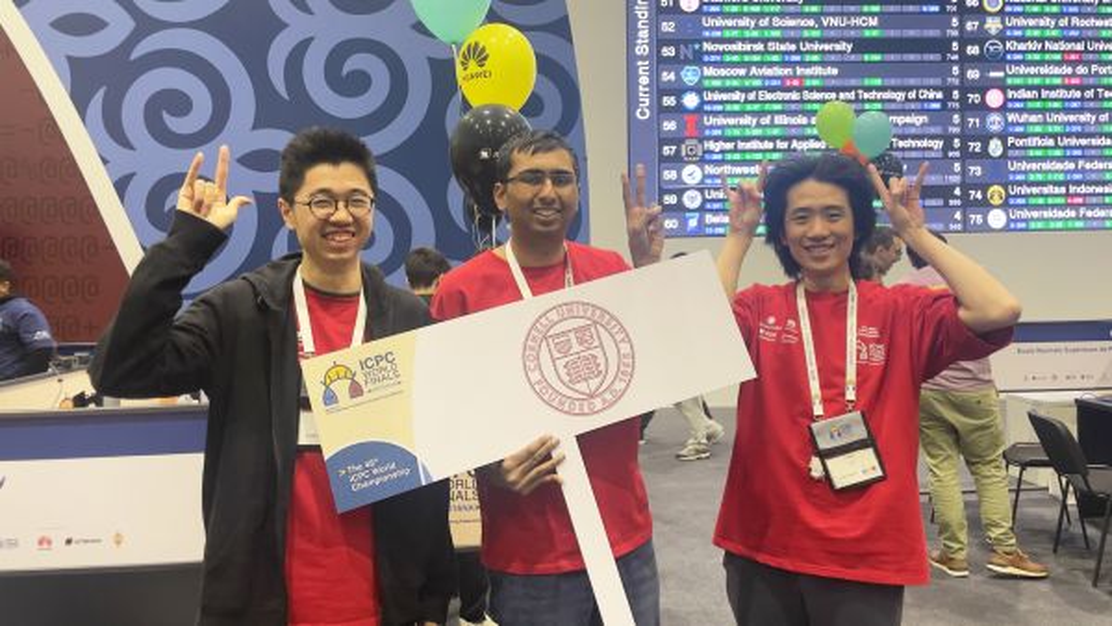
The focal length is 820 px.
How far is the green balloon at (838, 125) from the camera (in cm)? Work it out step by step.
Edges: (836, 100), (836, 149)
Physical span: about 27.2 cm
Apparent span = 149 - 100 = 49 px
Depth = focal length * physical span / apparent span = 820 * 27.2 / 49 = 455.2 cm
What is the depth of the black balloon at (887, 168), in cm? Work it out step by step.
Edges: (885, 151), (900, 177)
Physical span: about 18.5 cm
Apparent span = sqrt((900 - 885)^2 + (177 - 151)^2) = 30 px
Depth = focal length * physical span / apparent span = 820 * 18.5 / 30 = 505.7 cm
